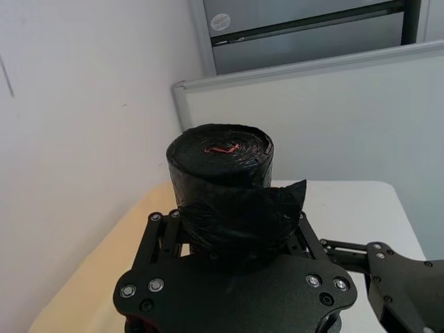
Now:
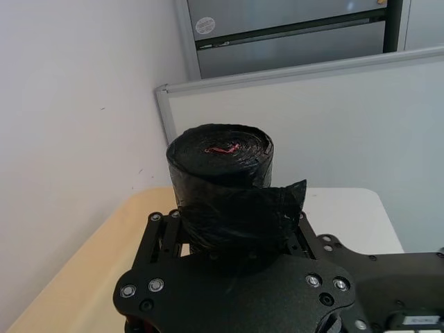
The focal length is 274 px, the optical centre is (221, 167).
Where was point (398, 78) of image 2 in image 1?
[415, 71]
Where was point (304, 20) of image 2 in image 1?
[320, 13]
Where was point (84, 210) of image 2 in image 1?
[108, 201]
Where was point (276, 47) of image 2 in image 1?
[291, 41]
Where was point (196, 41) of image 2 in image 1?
[212, 38]
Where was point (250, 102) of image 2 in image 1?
[264, 97]
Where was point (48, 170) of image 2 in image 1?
[77, 163]
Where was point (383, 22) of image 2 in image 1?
[401, 13]
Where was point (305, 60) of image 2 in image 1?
[321, 53]
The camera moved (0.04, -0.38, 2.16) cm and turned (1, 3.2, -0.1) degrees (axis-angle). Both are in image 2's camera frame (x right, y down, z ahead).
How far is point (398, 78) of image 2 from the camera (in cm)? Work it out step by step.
Match in image 1: (415, 71)
Lens distortion: small
Without the rotation = (415, 71) rotated by (-1, -3.2, 0.1) degrees = (392, 80)
Parallax in x = 392 − 398 = -6 px, too small to triangulate
Depth by eye ≈ 65.3 cm
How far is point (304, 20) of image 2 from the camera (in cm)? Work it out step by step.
Match in image 1: (320, 13)
Lens distortion: small
Without the rotation = (320, 13) rotated by (-1, -3.2, 0.1) degrees = (302, 22)
Parallax in x = 302 − 304 = -2 px, too small to triangulate
Depth by eye ≈ 92.3 cm
